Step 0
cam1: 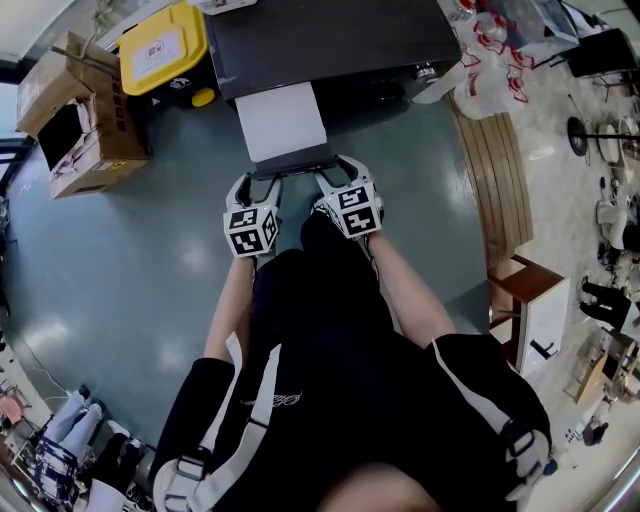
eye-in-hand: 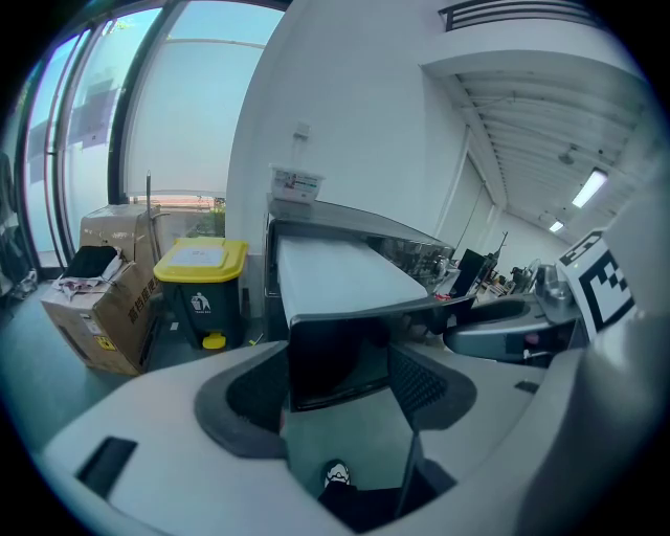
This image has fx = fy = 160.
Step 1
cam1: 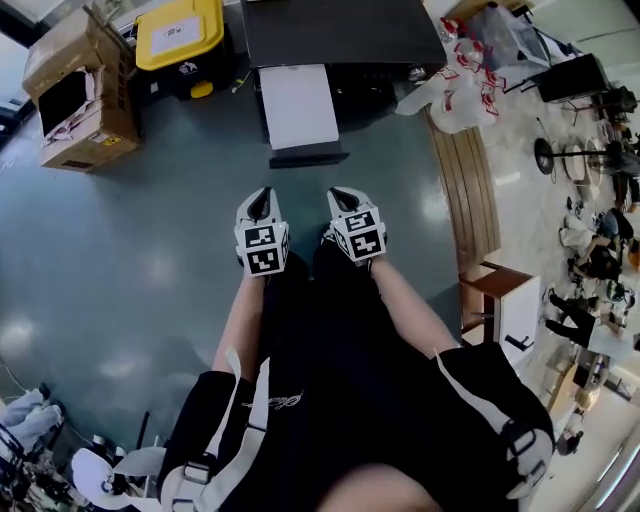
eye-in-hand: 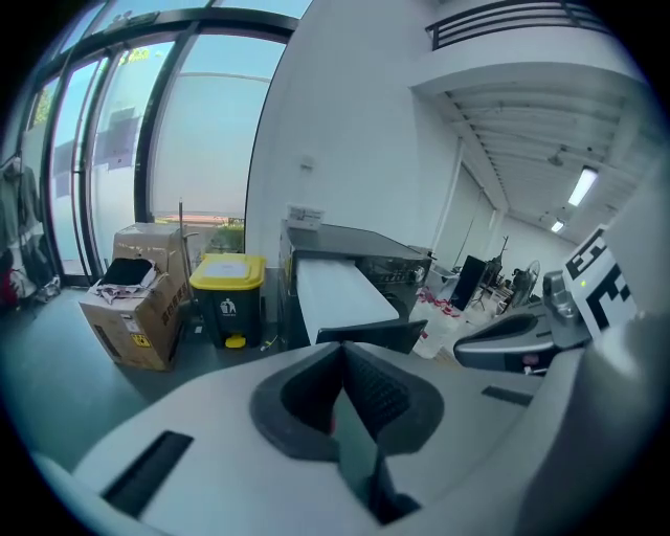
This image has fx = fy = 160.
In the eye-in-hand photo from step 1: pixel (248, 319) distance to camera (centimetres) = 81
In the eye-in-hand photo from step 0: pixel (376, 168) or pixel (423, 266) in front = pixel (423, 266)
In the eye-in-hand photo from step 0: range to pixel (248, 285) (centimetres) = 91
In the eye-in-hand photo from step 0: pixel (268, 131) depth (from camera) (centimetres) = 67
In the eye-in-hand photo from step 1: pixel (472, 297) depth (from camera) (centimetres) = 240
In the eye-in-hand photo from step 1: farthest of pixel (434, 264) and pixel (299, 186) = pixel (434, 264)
